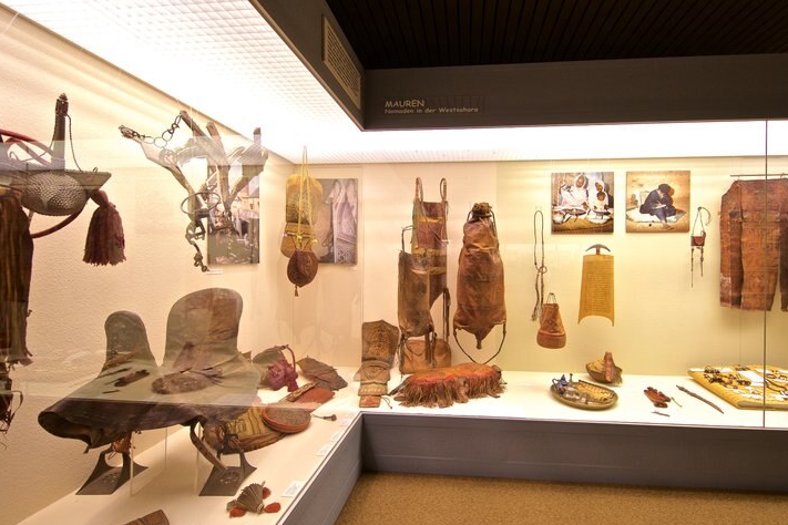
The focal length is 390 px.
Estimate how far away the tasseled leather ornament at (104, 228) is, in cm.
132.1
